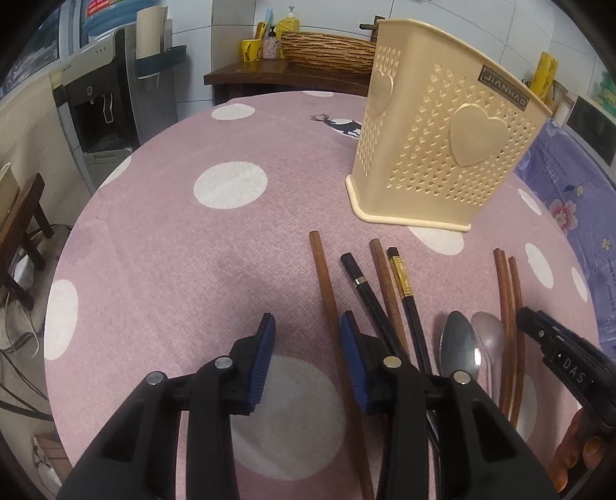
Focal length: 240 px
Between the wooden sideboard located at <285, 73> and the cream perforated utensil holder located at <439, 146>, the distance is 25.1in.
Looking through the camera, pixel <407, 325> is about 5.5in away.
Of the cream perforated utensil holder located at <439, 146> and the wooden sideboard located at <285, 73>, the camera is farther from the wooden sideboard.
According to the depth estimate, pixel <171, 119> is 26.4in from the camera.
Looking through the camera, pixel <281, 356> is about 4.8in away.
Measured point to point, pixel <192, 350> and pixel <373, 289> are 4.7in apart.
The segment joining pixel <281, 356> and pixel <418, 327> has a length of 3.4in.
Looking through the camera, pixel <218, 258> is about 6.0in away.
